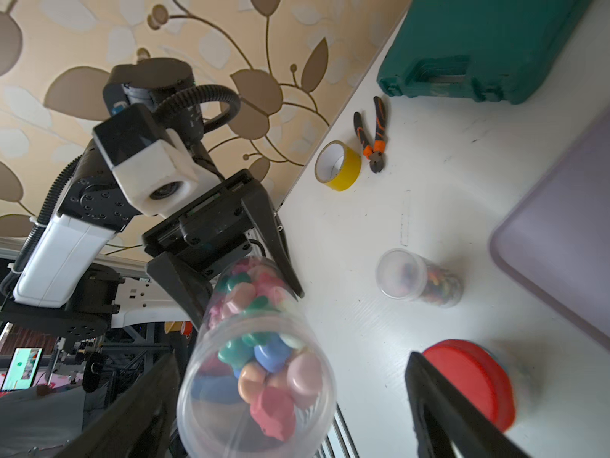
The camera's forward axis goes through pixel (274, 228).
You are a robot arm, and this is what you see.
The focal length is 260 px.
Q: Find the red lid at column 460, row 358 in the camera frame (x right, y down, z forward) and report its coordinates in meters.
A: (0.149, 0.107, 0.218)
